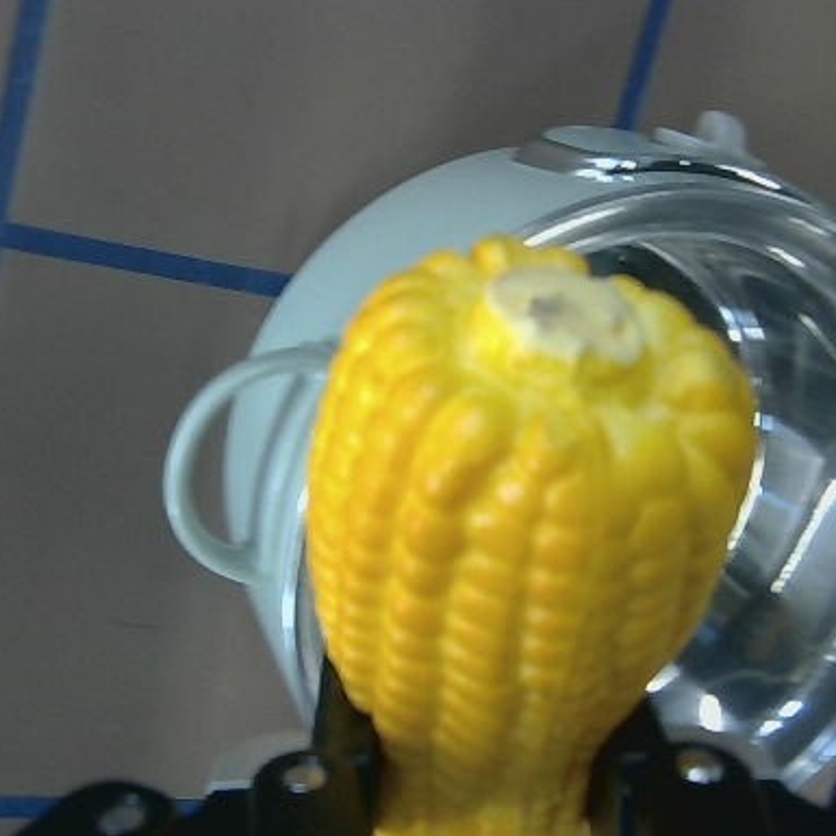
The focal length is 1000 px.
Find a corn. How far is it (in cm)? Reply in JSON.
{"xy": [537, 435], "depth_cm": 10.2}
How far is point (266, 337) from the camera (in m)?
0.38
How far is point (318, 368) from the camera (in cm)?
28.4
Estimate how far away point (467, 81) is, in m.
0.40
